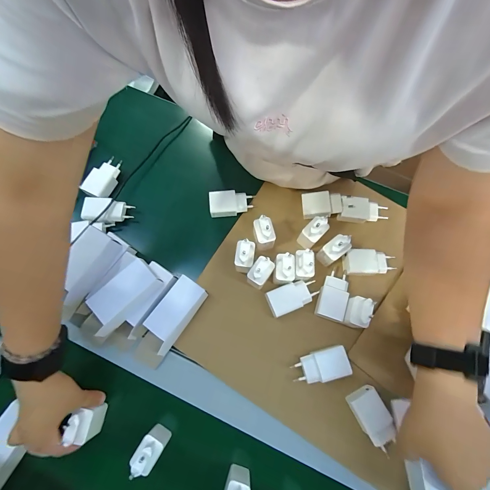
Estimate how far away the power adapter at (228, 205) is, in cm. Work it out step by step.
Edge pixels: (208, 201), (252, 197)
Real size: about 7.6 cm
Size in pixels = sqrt((252 - 208)^2 + (201 - 197)^2) = 44 px
Focal length: about 270 px
Depth = focal length * real size / size in pixels = 270 * 7.6 / 44 = 46.6 cm
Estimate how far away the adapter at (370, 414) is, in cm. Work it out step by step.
Edge pixels: (350, 394), (385, 452)
Real size: about 9.2 cm
Size in pixels = sqrt((385 - 350)^2 + (452 - 394)^2) = 68 px
Depth = focal length * real size / size in pixels = 270 * 9.2 / 68 = 36.5 cm
